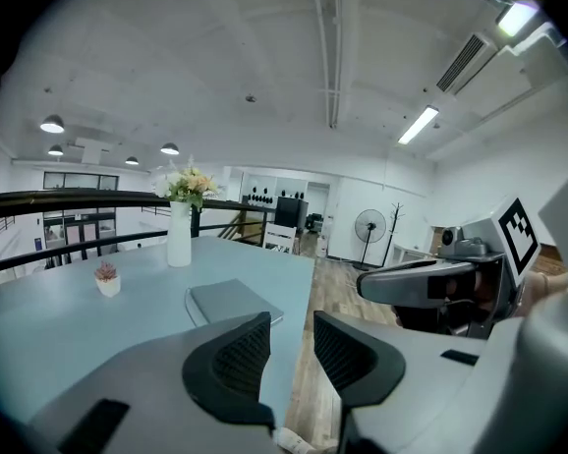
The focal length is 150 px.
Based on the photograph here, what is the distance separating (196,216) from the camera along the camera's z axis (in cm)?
104.1

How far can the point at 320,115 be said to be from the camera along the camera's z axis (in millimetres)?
3138

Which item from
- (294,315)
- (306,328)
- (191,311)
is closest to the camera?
(191,311)

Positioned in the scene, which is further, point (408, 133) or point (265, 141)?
point (265, 141)

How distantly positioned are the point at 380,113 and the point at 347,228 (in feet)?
8.943

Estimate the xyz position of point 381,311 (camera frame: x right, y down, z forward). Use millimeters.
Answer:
(1259, 1076, 1505)

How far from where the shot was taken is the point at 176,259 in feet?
1.552

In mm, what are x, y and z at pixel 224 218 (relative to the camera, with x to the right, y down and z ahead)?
(-1503, -222, 3632)

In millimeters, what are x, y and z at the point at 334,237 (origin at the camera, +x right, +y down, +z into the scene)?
(1252, 249, 3522)

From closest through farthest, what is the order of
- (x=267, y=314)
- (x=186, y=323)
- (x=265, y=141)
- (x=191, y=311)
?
1. (x=267, y=314)
2. (x=186, y=323)
3. (x=191, y=311)
4. (x=265, y=141)

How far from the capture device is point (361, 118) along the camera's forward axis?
2.791 meters

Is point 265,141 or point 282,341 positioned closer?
point 282,341

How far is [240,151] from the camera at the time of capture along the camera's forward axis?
396.0 cm

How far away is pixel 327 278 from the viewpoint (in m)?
2.398

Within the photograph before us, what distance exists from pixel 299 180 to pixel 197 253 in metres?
5.238

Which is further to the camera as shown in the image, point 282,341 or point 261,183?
point 261,183

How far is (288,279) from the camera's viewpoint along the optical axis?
0.551 metres

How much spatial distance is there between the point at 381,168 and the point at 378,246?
1.933 metres

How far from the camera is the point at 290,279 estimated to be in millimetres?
553

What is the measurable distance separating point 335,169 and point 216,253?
3530 mm

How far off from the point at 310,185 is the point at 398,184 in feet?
10.399

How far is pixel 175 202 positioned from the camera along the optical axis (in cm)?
45.5

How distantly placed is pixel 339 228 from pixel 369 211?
816 millimetres
